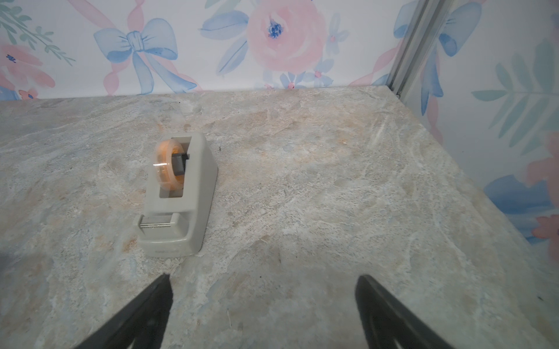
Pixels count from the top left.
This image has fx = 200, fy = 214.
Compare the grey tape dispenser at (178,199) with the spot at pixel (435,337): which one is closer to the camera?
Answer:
That's the spot at pixel (435,337).
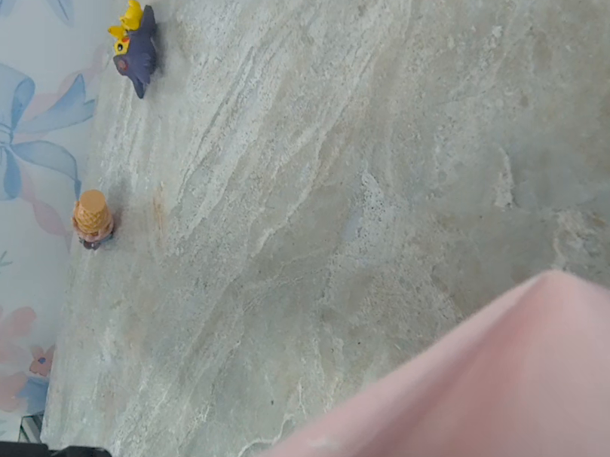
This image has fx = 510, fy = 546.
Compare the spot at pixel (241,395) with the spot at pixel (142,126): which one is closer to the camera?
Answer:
That's the spot at pixel (241,395).
